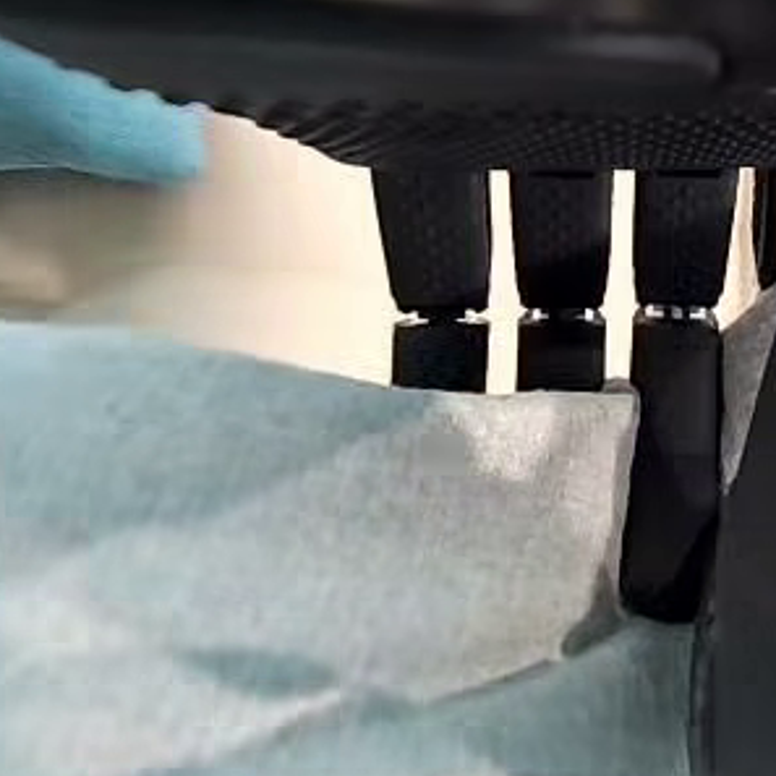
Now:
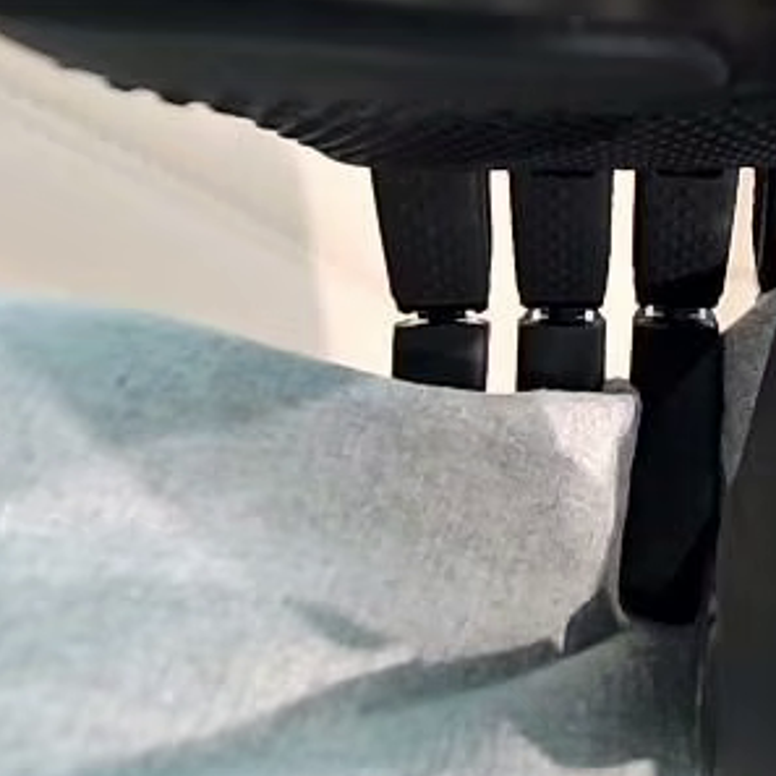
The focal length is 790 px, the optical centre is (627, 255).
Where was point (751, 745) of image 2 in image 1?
on the gripper
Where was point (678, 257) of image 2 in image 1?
moved
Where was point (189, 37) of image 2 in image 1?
on the gripper
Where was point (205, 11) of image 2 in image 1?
on the gripper
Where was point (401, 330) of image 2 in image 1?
on the gripper
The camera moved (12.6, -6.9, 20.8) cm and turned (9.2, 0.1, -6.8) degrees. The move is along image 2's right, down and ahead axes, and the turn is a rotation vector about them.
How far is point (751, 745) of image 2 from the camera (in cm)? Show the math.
Same point in image 1: it moves with the camera, so can't triangulate
Estimated depth ~ 9.6 cm
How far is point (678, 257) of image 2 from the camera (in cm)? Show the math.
Same point in image 1: it moved, so can't triangulate
Estimated depth ~ 12.8 cm
